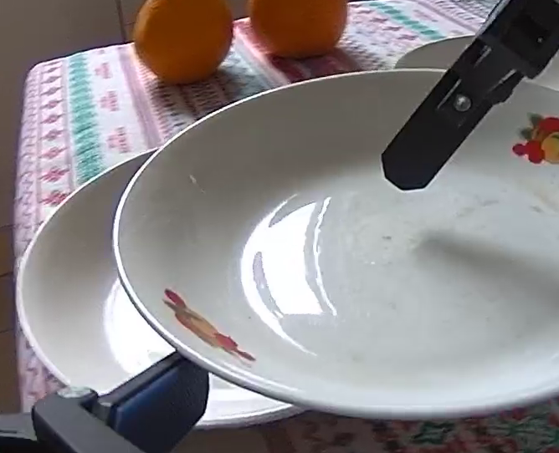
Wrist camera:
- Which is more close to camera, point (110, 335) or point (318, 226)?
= point (318, 226)
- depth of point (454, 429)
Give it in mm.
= 202
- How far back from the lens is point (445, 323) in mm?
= 159
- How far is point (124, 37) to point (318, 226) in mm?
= 988
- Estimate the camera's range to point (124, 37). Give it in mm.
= 1075
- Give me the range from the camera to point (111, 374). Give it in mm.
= 217
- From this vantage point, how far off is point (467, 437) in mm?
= 198
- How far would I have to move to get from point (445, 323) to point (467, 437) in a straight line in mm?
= 64
